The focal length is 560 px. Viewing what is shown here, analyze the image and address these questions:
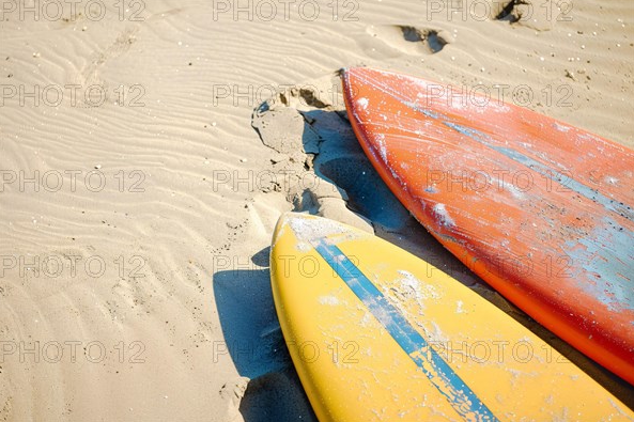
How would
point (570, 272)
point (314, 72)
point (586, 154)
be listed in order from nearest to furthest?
point (570, 272)
point (586, 154)
point (314, 72)

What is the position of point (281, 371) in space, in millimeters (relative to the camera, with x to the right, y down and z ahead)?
(-180, 817, 2868)

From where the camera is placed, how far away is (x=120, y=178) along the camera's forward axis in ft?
12.5

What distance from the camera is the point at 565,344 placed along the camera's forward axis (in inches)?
118

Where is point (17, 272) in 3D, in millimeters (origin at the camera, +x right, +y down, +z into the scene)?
(-1805, 374, 3397)

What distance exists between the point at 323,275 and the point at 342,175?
110 centimetres

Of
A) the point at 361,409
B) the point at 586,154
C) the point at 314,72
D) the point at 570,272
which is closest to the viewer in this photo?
the point at 361,409

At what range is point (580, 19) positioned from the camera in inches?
187

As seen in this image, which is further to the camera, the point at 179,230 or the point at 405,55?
the point at 405,55

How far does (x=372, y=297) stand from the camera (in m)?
2.83

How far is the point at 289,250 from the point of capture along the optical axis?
303 centimetres

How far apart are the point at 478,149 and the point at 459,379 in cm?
160

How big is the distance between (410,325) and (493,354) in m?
0.41

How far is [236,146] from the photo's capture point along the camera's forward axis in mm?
3965

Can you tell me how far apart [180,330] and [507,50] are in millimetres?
3376

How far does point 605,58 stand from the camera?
14.8 ft

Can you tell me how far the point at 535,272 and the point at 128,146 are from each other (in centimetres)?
282

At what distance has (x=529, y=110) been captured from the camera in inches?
152

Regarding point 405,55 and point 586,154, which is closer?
point 586,154

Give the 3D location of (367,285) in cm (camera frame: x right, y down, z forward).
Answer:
(26, 38, 288)

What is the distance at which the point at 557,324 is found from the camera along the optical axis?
293 centimetres

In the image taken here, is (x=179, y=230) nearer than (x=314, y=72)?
Yes

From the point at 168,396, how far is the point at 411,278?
4.50 feet
